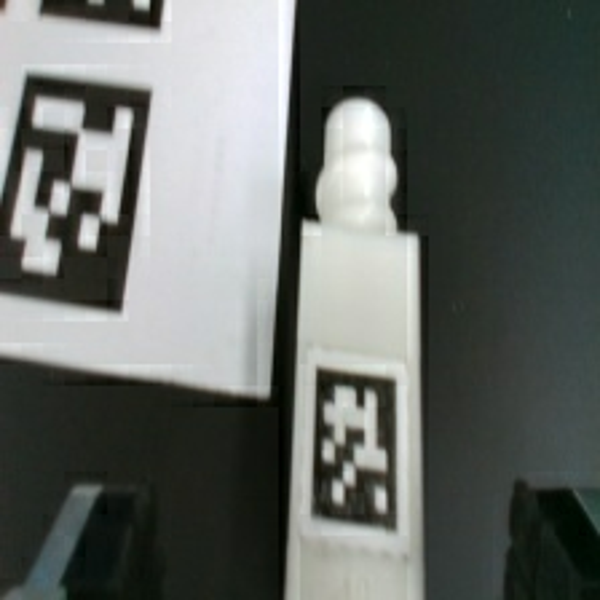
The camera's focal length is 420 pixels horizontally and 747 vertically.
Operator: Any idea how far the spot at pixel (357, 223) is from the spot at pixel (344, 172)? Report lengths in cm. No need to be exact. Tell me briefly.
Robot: 1 cm or so.
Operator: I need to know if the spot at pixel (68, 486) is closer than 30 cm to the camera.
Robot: Yep
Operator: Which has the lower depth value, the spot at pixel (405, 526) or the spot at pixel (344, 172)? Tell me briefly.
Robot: It looks like the spot at pixel (405, 526) is nearer.
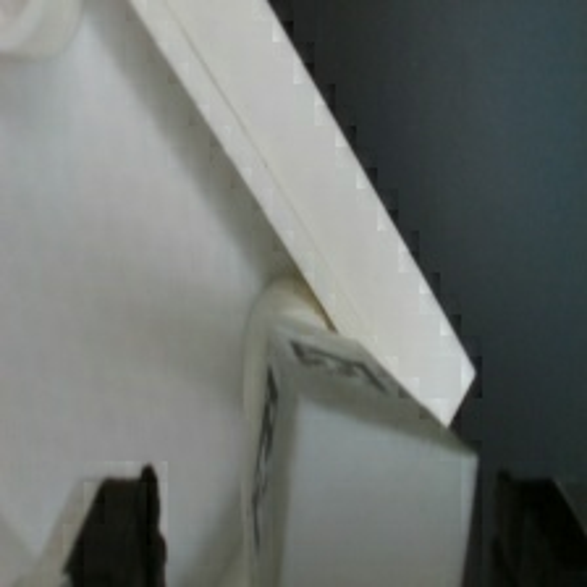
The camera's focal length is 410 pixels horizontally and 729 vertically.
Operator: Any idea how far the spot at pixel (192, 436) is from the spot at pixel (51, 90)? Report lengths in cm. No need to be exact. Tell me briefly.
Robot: 9 cm or so.
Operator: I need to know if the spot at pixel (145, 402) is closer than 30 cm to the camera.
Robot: Yep
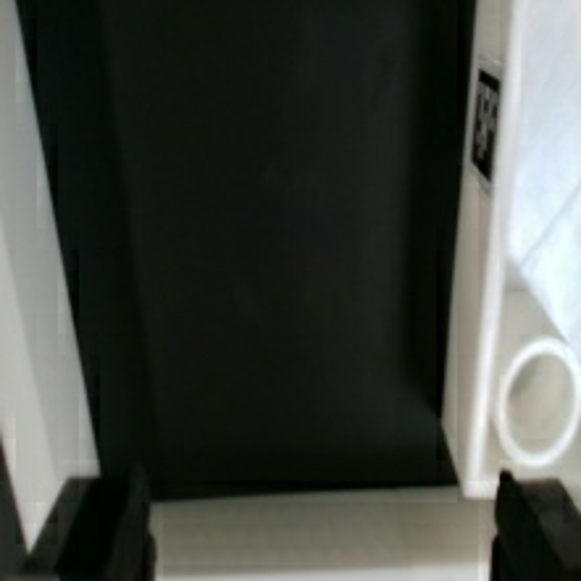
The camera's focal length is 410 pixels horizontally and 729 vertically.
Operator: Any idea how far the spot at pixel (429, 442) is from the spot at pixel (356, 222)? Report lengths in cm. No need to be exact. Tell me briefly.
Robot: 7 cm or so.
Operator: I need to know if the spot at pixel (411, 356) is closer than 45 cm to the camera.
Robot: Yep
